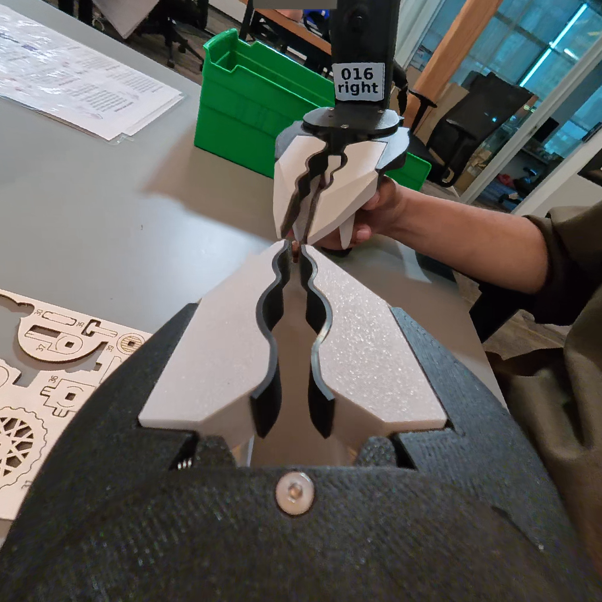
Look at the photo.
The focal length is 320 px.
The depth of the green bin near [249, 100] is 32.2 centimetres.
The camera depth at point [23, 53] is 33.3 centimetres.
Measured from the camera, point [45, 43] is 37.1 centimetres away.
